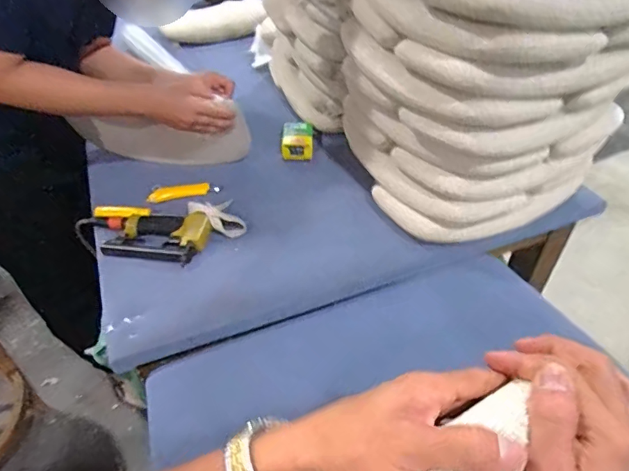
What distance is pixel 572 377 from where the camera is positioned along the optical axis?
0.268m

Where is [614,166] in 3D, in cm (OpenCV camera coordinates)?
(158.8, -36.4, 251.0)

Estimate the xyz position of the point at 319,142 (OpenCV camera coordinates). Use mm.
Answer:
(14, -244, 1240)

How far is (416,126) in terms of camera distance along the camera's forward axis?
0.831 metres

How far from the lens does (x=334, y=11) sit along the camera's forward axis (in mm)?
1025

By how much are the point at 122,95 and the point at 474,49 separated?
2.244 feet

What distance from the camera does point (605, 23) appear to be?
681 millimetres

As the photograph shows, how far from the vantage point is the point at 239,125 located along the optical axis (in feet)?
3.477

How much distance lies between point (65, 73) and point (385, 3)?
63.0 cm

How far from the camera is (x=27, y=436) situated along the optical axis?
153.7 cm

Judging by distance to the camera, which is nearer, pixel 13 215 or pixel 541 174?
pixel 541 174

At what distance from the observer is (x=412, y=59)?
0.796m

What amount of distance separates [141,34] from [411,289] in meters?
1.335

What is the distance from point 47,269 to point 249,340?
2.575 feet

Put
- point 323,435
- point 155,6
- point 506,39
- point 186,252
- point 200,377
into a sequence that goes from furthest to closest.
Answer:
1. point 155,6
2. point 186,252
3. point 200,377
4. point 506,39
5. point 323,435

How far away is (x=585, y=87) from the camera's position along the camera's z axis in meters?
0.770

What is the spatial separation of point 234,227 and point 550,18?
0.654m

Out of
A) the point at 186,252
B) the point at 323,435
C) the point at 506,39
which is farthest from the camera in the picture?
the point at 186,252

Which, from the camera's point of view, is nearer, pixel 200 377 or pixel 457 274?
pixel 200 377

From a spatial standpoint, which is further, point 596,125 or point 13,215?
point 13,215

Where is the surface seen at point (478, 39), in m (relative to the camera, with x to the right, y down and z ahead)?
(0.229, -0.273, 0.662)

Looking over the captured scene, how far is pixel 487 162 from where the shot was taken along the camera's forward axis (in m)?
0.815

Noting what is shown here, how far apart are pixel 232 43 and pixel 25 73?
35.04 inches
